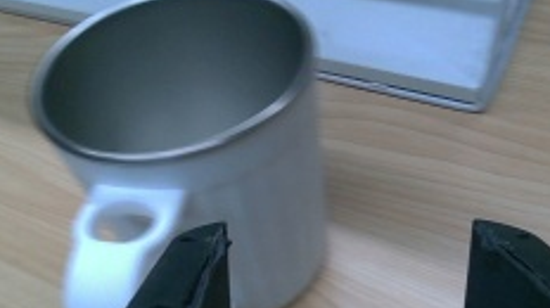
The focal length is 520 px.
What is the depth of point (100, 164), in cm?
13.6
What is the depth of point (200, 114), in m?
0.188
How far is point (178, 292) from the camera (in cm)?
7.5
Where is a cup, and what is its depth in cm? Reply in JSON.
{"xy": [174, 86], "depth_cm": 18.6}
